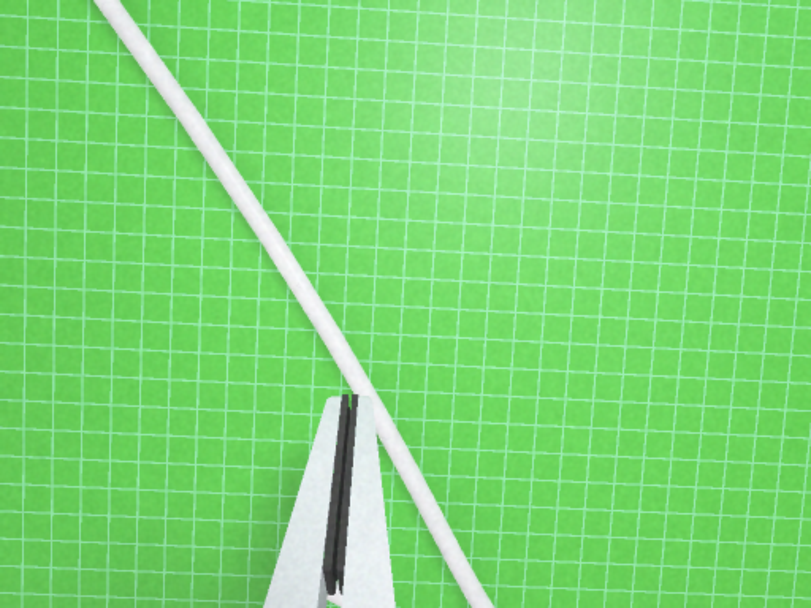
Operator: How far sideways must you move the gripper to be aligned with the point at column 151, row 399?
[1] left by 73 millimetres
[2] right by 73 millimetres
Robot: [1]
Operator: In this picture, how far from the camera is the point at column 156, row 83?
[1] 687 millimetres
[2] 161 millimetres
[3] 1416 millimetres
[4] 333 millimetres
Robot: [2]
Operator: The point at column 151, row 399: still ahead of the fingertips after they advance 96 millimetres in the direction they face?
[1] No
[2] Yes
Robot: [1]
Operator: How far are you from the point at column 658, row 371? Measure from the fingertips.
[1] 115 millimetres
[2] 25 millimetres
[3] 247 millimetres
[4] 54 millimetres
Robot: [1]
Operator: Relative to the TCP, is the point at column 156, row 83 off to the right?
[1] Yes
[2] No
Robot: [2]
